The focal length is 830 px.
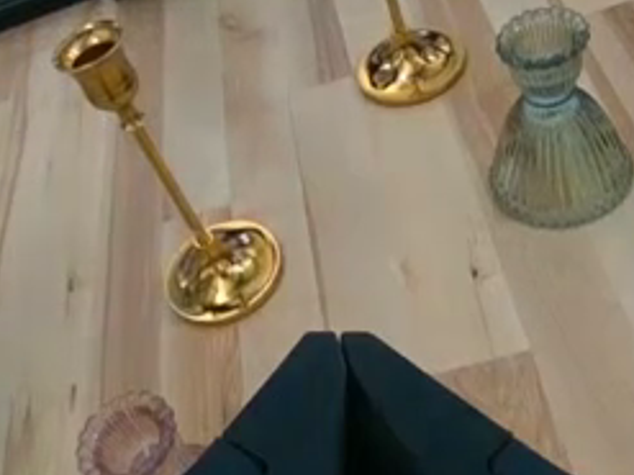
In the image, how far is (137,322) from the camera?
1.549 ft

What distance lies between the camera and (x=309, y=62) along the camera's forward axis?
58.6cm

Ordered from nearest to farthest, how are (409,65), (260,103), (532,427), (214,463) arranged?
(214,463), (532,427), (409,65), (260,103)

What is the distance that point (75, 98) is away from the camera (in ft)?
2.123

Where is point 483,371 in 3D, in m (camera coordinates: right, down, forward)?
(0.076, 0.062, 0.390)

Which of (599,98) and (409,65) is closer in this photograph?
(599,98)

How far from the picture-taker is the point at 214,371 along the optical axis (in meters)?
0.433

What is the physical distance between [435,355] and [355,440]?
0.321 metres

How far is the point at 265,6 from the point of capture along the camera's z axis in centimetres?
65.1

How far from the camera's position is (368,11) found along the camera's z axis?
60.4 centimetres

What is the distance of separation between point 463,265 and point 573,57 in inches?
4.61

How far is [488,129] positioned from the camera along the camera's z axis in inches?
19.26

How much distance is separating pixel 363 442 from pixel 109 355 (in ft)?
1.305

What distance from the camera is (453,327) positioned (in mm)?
410

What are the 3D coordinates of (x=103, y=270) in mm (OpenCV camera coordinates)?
(-132, 21, 507)

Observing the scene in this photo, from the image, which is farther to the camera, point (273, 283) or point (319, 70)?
point (319, 70)

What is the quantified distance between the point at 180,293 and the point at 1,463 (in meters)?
0.132

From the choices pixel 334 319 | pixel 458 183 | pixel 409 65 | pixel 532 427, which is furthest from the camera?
pixel 409 65

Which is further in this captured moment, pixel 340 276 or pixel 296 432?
pixel 340 276

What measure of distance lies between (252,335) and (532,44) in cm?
20.1

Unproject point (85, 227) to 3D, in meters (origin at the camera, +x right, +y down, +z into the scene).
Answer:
(-0.153, -0.007, 0.540)

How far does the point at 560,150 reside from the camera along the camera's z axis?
417 millimetres
